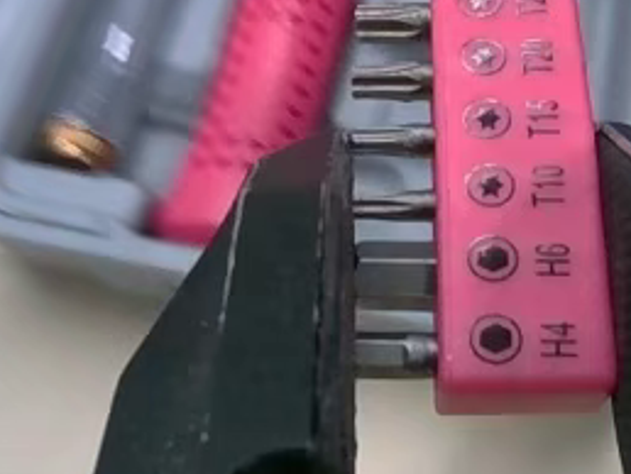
The scene depth at the pink bit holder at pixel (x=500, y=191) is 9 cm.
The additional distance from the camera to the point at (x=314, y=20), beyond the point at (x=372, y=218), is 10 cm.
The distance from the camera to the point at (x=443, y=365) is 8 cm.
A string stretched from the point at (x=490, y=230) to the point at (x=314, y=20) would measure 11 cm.
From where the picture was taken, the point at (x=490, y=230) is about 9 cm away.
